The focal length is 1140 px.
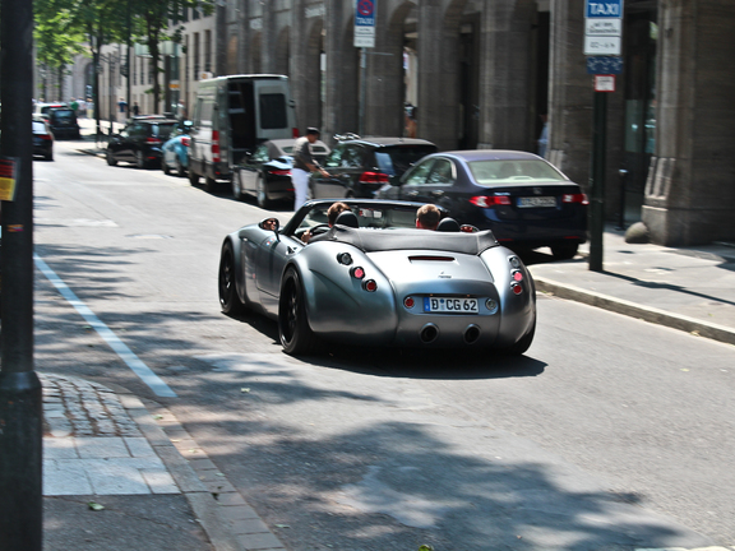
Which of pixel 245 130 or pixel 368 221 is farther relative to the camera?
pixel 245 130

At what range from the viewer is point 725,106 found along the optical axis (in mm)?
17292

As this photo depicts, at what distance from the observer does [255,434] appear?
6493mm

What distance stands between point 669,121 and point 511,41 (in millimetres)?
8463

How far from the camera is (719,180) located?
1745 centimetres

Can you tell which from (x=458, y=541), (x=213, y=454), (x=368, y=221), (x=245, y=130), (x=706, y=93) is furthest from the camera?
(x=245, y=130)

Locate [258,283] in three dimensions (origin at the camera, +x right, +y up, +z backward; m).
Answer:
(-0.95, -0.07, -9.94)

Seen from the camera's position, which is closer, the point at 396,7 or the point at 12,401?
the point at 12,401

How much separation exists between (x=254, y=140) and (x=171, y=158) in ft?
27.1

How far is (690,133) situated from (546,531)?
13386mm

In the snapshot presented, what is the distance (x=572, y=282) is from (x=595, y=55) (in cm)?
292

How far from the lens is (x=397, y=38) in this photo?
34151 millimetres

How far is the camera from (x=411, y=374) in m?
8.32

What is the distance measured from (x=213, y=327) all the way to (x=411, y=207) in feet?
6.93

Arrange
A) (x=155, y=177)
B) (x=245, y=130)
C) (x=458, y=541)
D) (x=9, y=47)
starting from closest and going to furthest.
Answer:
(x=9, y=47) → (x=458, y=541) → (x=245, y=130) → (x=155, y=177)

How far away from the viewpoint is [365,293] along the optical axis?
26.7ft

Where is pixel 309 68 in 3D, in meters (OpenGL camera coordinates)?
(-2.16, 7.72, -42.33)

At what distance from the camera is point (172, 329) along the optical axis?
10.0 meters

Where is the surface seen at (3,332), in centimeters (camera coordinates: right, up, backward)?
(-126, -20, -395)

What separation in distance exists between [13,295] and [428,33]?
2691 cm

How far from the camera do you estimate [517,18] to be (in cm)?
2515

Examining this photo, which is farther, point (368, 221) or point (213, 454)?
point (368, 221)

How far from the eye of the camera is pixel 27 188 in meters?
3.90
